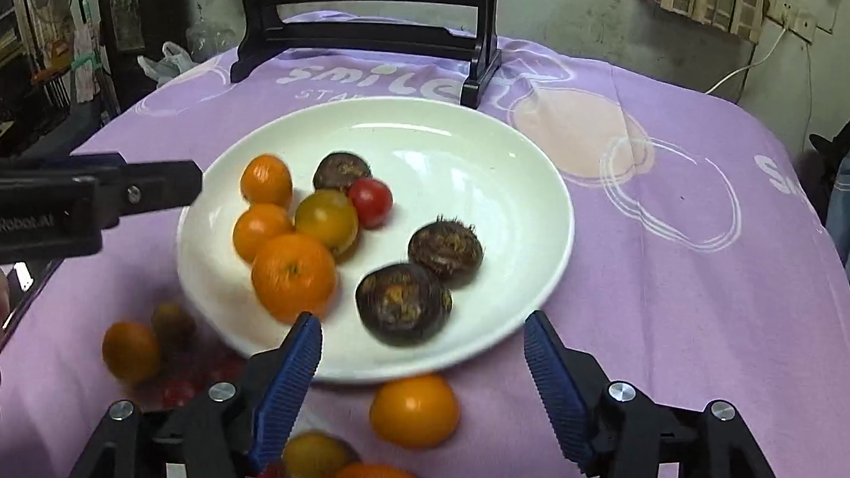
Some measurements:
> Hey, how wide's the dark brown fruit seen at (403, 305)?
[A] 15.8cm
[B] 4.1cm
[C] 8.1cm
[B]
> Is the dark brown fruit seen at (403, 305) or the yellow-green fruit seen at (315, 456) the nearer one?
[A] the yellow-green fruit
[B] the dark brown fruit
[A]
> Can you measure the yellow-green fruit seen at (315, 456) to the dark brown fruit seen at (403, 305)?
[A] 8.0cm
[B] 4.0cm
[C] 2.0cm
[D] 1.0cm
[A]
> Need depth of the purple cloth seen at (703, 286) from the camera.
[A] 11.4cm
[B] 20.4cm
[B]
